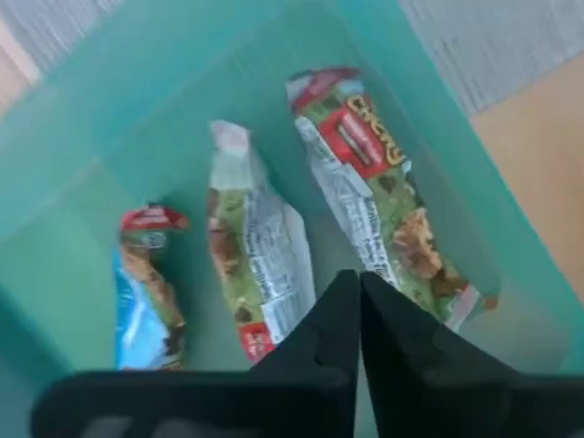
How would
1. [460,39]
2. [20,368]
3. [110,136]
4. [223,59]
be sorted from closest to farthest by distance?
[460,39]
[223,59]
[110,136]
[20,368]

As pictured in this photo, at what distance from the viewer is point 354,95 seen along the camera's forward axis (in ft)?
0.492

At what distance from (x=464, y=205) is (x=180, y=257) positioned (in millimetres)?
135

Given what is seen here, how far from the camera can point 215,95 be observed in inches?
6.77

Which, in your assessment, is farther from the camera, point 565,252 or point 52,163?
point 52,163

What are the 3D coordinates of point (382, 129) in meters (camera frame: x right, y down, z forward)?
(0.035, -0.035, 0.151)

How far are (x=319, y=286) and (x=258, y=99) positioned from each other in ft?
0.287

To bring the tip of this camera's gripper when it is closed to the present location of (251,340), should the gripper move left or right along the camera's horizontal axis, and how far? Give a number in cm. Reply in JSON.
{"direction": "left", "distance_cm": 3.6}

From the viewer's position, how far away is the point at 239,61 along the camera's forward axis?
6.50 inches

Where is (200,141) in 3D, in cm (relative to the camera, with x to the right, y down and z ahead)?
(-4.1, -3.5, 18.1)

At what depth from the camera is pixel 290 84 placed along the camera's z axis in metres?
0.158

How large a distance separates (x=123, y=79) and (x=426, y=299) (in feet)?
0.516

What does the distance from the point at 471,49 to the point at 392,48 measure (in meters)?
0.030

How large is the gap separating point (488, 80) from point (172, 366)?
190mm

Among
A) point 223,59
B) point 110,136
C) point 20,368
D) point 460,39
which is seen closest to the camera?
point 460,39

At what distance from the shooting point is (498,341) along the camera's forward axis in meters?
0.174

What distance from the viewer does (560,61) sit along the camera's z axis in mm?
141

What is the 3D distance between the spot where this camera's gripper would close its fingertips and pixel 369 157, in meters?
0.062

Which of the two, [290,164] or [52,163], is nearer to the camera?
[290,164]

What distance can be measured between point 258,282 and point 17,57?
14.3cm

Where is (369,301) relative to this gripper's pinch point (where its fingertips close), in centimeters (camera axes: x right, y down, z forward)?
(-0.3, -0.2, -2.8)

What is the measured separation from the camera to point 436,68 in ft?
0.493

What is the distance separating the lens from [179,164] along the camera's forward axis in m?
0.186

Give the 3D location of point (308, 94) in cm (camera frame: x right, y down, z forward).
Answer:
(0.7, -4.8, 15.3)

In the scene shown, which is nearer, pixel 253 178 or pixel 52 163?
pixel 253 178

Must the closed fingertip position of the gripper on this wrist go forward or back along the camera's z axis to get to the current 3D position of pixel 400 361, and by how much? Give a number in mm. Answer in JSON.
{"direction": "back", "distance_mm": 46}

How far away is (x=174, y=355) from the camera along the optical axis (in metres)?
0.195
